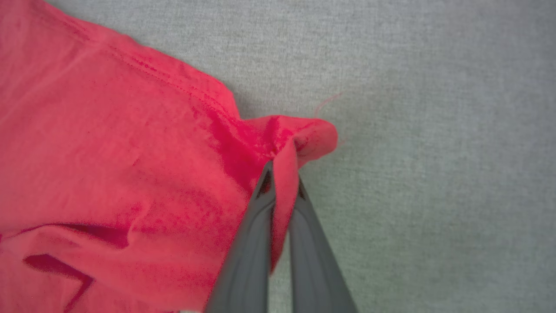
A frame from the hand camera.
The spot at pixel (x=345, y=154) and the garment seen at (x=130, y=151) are 13 cm apart.
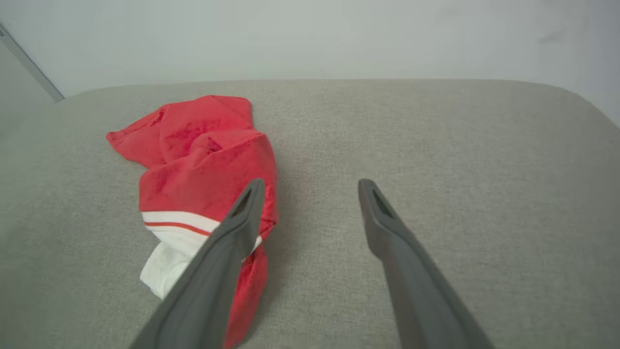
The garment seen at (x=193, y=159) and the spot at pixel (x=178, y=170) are 4 cm apart.
